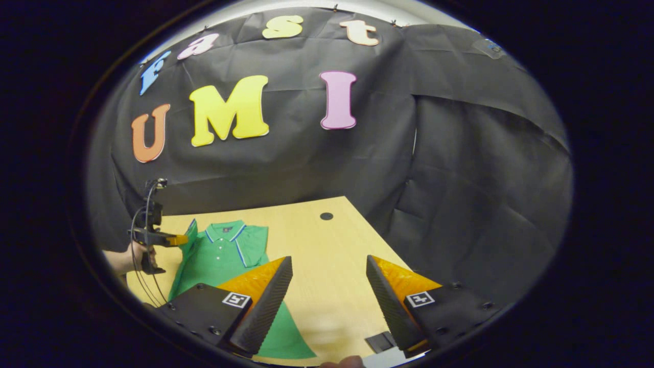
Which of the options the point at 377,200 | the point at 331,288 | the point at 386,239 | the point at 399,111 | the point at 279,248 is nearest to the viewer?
the point at 331,288

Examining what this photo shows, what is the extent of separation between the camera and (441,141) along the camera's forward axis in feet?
1.971

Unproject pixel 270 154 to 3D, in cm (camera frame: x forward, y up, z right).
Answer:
(63.3, 16.1, -23.6)

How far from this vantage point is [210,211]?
2.148ft

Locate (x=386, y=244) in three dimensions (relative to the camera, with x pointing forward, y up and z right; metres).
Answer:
(0.478, -0.205, 0.191)

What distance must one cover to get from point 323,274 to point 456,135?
0.802 m

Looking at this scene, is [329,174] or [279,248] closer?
[279,248]

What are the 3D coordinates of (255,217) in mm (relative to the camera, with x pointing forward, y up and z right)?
(644, -140, -306)

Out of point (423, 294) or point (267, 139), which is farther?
point (267, 139)

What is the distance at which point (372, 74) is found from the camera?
575 mm

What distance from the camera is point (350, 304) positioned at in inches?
11.26

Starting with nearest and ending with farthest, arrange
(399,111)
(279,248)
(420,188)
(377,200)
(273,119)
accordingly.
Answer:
(279,248)
(273,119)
(399,111)
(420,188)
(377,200)

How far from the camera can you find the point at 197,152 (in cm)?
52.5

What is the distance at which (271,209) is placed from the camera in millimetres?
710

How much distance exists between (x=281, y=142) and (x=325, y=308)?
2.145 ft

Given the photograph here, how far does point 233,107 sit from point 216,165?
0.290 metres

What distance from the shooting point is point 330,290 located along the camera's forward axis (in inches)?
13.00

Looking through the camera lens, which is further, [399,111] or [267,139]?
[399,111]

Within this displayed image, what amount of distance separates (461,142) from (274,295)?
2.692 feet

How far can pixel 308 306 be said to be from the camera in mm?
282

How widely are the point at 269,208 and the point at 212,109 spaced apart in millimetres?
574

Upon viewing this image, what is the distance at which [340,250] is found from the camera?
0.472 m

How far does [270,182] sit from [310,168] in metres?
0.195
